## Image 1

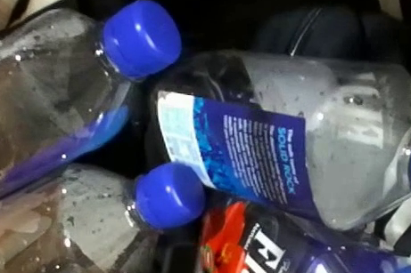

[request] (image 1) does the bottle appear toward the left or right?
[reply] Left
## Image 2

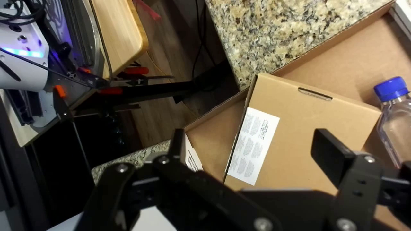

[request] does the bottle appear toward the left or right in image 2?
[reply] Right
